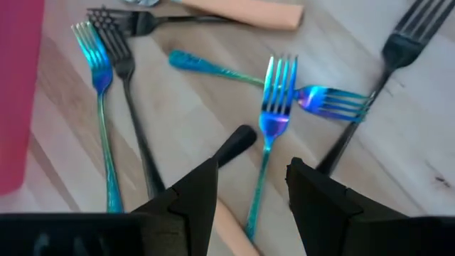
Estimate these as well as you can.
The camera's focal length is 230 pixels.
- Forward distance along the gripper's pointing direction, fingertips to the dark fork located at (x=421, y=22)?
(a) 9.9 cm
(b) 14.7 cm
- (a) 9.9 cm
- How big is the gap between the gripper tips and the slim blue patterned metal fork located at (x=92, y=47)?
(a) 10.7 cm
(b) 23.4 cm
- (b) 23.4 cm
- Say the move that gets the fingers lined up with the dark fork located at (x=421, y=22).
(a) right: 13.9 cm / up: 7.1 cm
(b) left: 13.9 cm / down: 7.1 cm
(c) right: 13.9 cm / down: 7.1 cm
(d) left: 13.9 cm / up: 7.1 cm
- (a) right: 13.9 cm / up: 7.1 cm
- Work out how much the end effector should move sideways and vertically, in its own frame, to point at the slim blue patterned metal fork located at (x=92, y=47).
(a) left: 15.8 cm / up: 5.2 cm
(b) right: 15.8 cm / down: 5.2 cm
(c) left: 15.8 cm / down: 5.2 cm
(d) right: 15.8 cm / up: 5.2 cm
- (a) left: 15.8 cm / up: 5.2 cm
